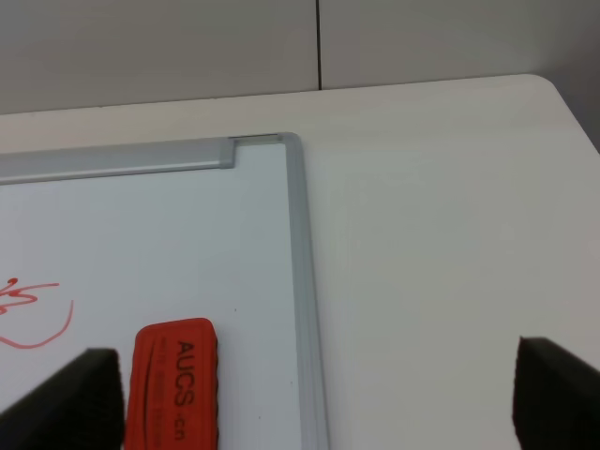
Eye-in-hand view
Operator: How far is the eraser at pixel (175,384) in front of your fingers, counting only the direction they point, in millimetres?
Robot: Roughly 218 millimetres.
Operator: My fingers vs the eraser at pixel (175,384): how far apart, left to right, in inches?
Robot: Left: 3.2 inches.
